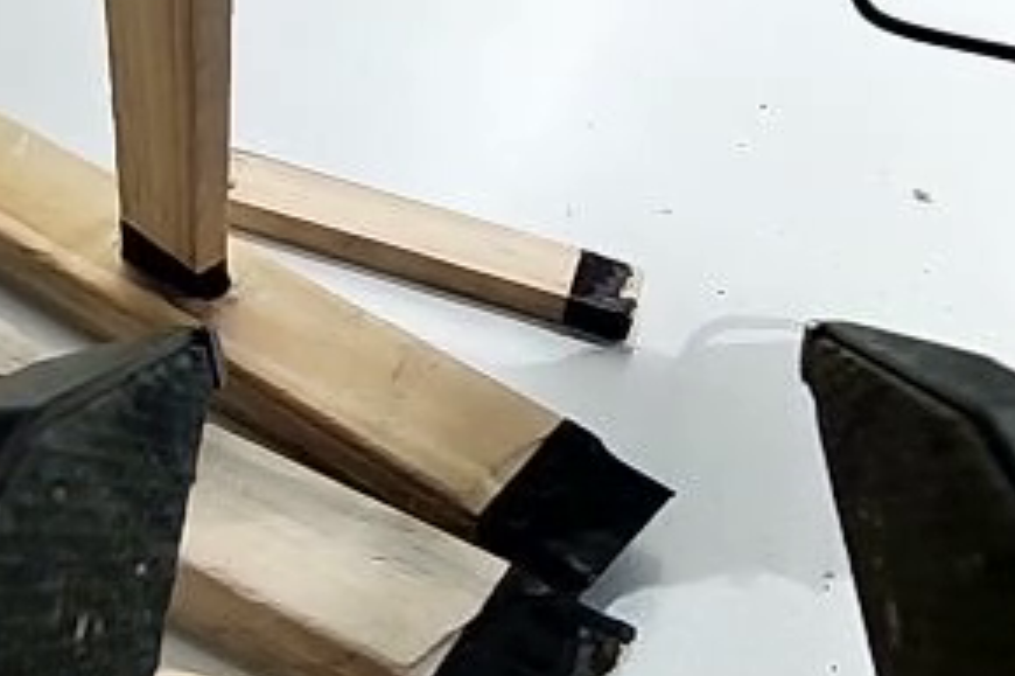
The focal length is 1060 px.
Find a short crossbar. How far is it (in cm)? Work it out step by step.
Position in the image: (169, 22)
Opposite edges: (106, 24), (232, 24)
Size in the image = 232 - 106 = 126 px
Real size ~ 2.6 cm
Distance from the camera = focal length * real size / size in the image = 1060 * 2.6 / 126 = 21.9 cm
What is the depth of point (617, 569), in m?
0.246
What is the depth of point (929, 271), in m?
0.356
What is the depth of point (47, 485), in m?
0.069
